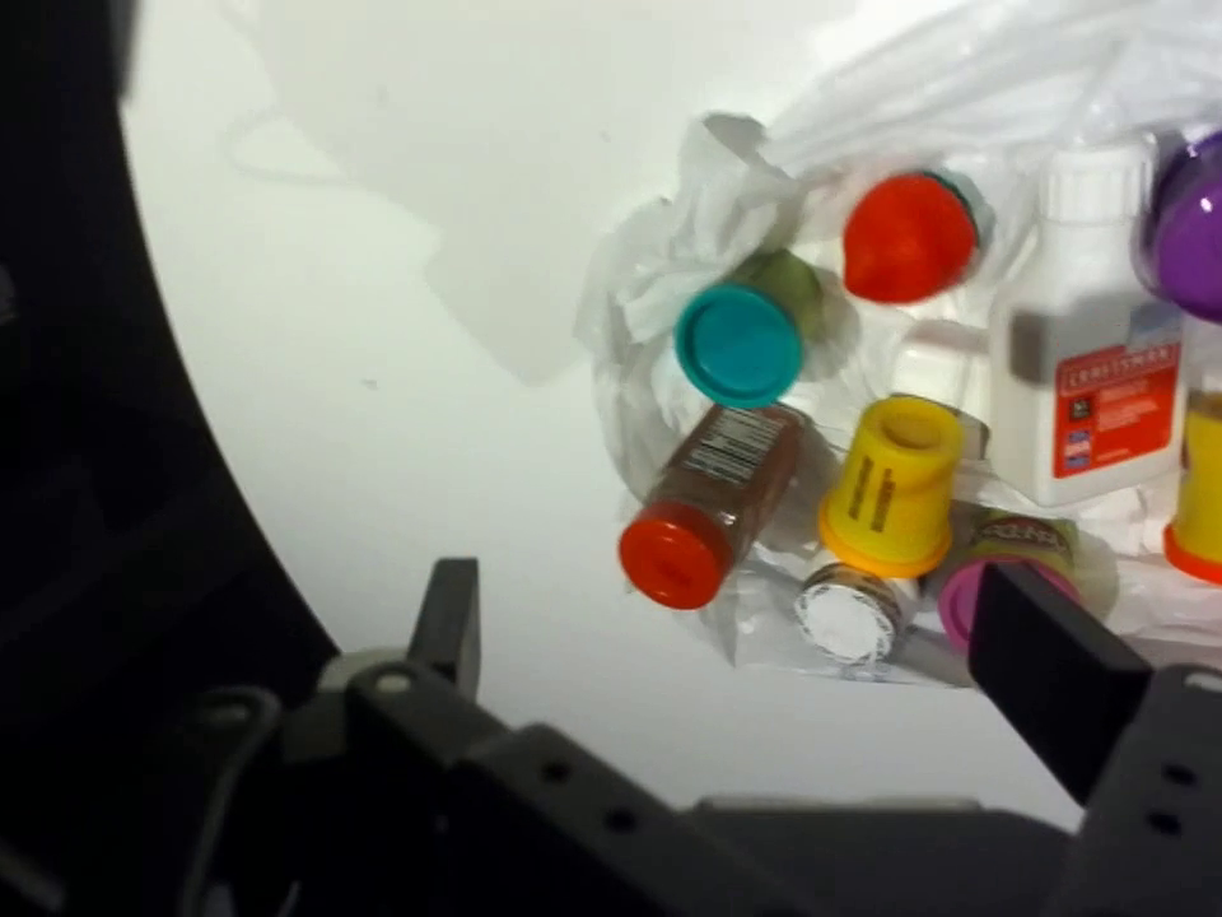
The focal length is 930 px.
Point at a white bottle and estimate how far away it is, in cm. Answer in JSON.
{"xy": [1090, 383], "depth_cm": 31.9}
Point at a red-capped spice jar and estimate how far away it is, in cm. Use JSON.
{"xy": [733, 462], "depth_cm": 38.7}
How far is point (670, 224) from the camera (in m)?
0.35
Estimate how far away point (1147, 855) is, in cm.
8.0
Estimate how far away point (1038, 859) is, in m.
0.09
